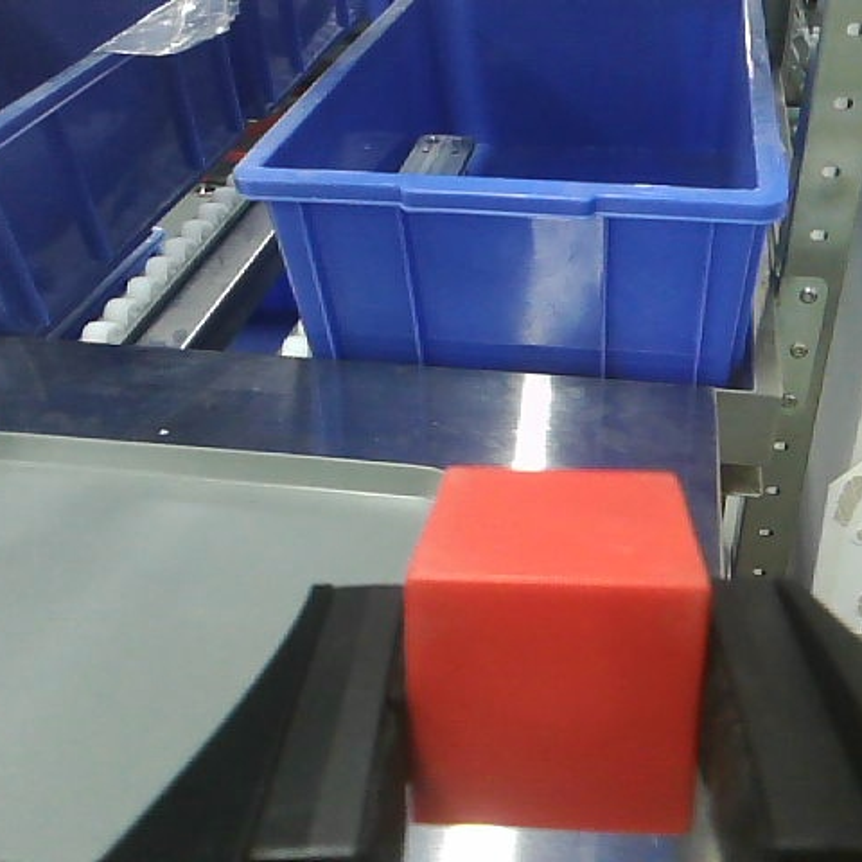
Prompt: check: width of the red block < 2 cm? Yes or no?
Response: No.

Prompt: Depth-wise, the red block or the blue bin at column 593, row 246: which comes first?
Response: red block

